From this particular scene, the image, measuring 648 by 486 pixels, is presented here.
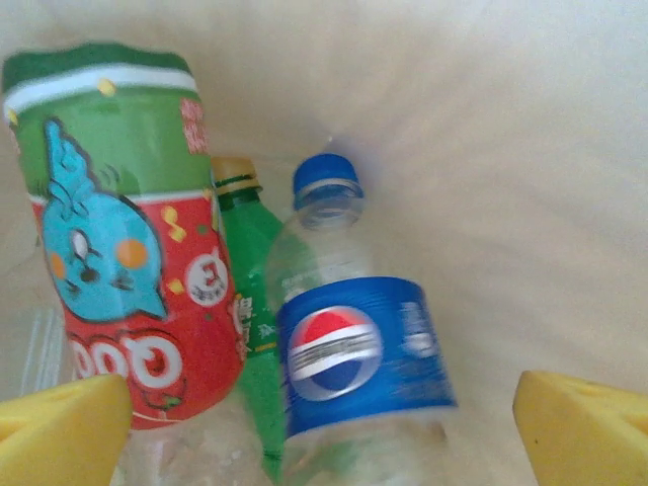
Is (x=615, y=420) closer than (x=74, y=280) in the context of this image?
Yes

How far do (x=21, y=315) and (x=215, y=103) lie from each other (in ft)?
0.532

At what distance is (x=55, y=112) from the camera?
12.1cm

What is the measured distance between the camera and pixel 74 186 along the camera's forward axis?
0.123 m

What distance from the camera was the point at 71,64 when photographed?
122 millimetres

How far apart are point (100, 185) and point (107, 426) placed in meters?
0.073

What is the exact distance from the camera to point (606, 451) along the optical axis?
2.56 inches

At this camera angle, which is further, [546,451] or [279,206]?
[279,206]

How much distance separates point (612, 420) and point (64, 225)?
0.148 m

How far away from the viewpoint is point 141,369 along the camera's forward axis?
133mm

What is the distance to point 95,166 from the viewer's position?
0.403ft

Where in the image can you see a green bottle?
(248, 253)

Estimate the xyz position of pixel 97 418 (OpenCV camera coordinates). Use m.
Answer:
(-0.045, 0.036, 0.081)

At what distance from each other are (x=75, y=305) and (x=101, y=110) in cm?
6.4

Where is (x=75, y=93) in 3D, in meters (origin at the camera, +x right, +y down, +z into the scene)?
(-0.075, -0.046, 0.121)

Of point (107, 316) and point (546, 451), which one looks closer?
point (546, 451)

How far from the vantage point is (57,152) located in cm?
12.2

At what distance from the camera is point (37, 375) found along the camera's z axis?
8.57 inches
